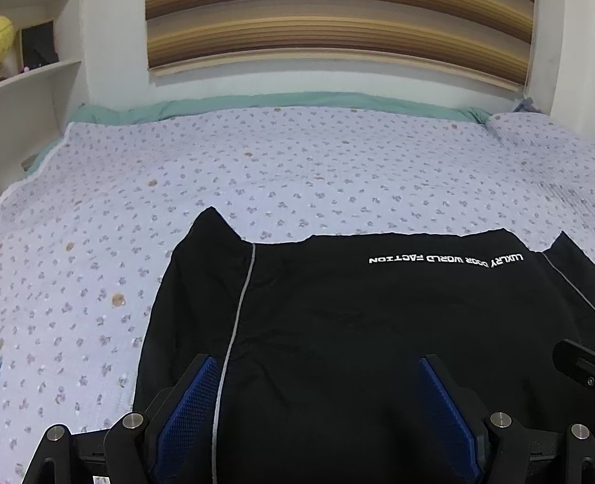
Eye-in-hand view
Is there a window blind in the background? Yes, there is.
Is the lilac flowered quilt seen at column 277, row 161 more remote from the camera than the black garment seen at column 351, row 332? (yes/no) yes
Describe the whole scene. A black piece of clothing with pale piping and white lettering lies on a pale, flower-patterned bed cover. Blue-padded gripper fingers reach in from the bottom of the view. Behind the bed are a brown and cream striped window blind and, on the left, white shelves.
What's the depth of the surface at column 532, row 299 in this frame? 21.9 centimeters
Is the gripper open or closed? The gripper is open, with its blue-padded fingers spread apart.
